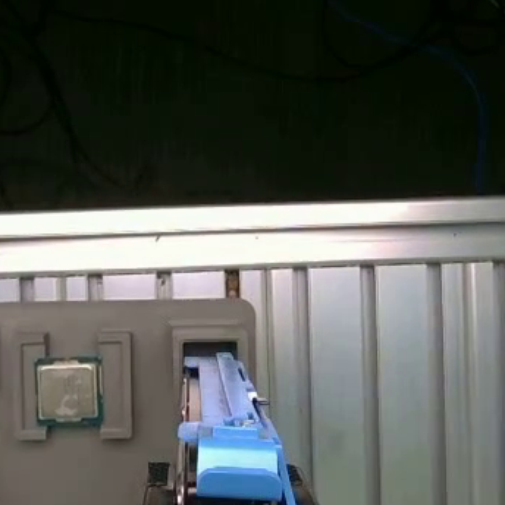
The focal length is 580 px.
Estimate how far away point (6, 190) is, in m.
1.17
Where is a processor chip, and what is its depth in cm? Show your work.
Pixel: (66, 382)
Edge pixels: (68, 358), (68, 423)
Span in pixels = 423 - 358 = 65 px
Actual span: about 3.6 cm
Distance from the camera = focal length * actual span / span in pixels = 580 * 3.6 / 65 = 32.1 cm
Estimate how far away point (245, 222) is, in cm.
34.1
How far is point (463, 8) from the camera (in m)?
1.18
